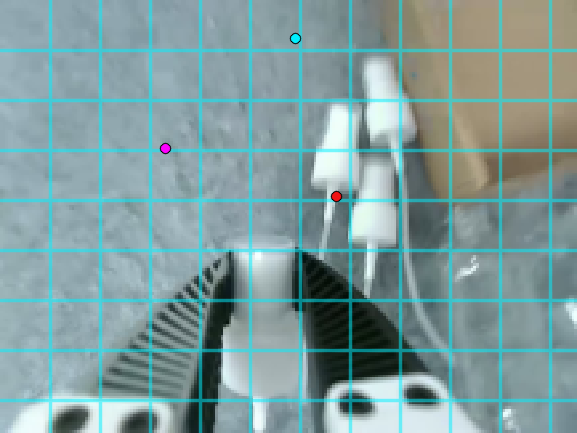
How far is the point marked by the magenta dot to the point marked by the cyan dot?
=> 0.096 meters
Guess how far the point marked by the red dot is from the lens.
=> 0.207 meters
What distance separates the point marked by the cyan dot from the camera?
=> 0.230 meters
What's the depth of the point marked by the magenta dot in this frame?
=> 0.226 meters
